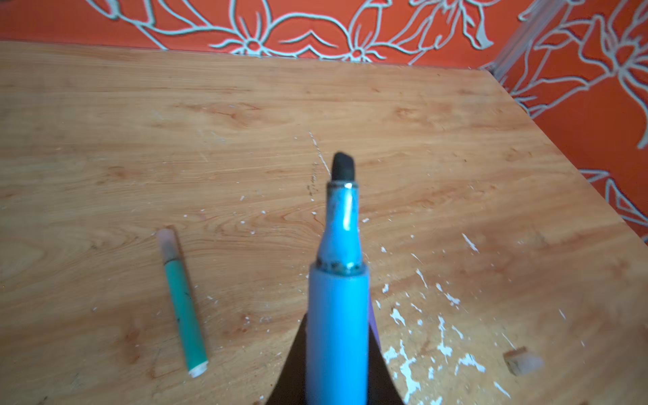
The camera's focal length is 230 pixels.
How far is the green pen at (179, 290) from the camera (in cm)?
21.2
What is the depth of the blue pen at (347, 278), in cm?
5.4
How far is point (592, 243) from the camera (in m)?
0.383
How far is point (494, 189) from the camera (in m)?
0.398
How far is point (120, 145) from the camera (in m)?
0.290
